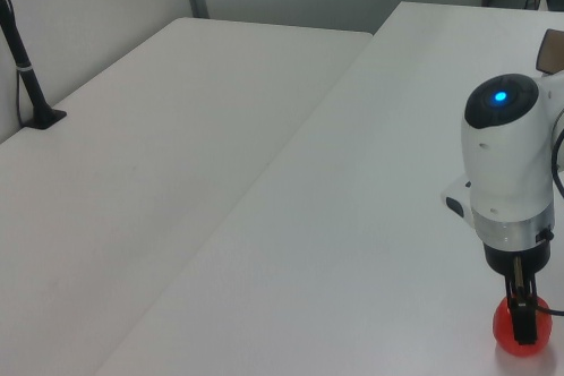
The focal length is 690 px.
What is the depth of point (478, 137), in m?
0.647
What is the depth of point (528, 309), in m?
0.766
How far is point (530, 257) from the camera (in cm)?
75.4
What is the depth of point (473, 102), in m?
0.658
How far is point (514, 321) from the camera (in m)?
0.780
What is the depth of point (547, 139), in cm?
65.7
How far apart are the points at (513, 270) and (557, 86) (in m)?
0.217
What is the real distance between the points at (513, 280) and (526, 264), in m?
0.030
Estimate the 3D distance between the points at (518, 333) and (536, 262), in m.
0.095
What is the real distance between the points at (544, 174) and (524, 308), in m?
0.174
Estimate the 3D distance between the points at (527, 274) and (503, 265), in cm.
2.9
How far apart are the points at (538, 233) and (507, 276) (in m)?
0.080
